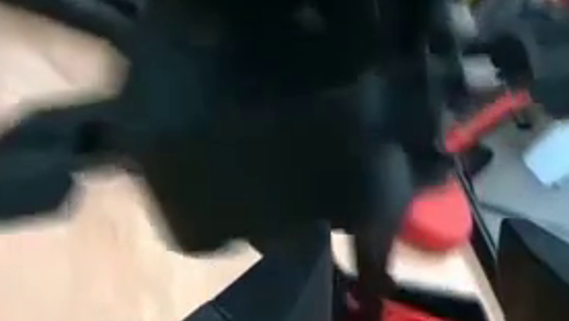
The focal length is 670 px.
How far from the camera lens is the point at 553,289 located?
0.08 meters

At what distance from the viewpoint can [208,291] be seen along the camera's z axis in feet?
1.51

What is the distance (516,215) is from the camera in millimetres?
2741

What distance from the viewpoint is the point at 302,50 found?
14.1 cm

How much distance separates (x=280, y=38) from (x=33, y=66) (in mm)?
411

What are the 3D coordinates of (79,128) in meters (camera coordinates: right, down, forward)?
(-0.052, -0.008, 0.177)

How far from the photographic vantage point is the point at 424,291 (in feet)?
1.68

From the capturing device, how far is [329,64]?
0.461ft

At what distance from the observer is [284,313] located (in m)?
0.07

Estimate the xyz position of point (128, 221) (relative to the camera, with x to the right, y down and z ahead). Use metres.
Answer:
(-0.103, 0.040, 0.462)

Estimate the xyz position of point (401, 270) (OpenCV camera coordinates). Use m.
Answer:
(0.108, 0.099, 0.604)

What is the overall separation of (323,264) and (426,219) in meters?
0.57

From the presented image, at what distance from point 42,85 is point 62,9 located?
83 millimetres

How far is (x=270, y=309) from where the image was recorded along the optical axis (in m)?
0.07

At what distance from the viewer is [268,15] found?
143mm
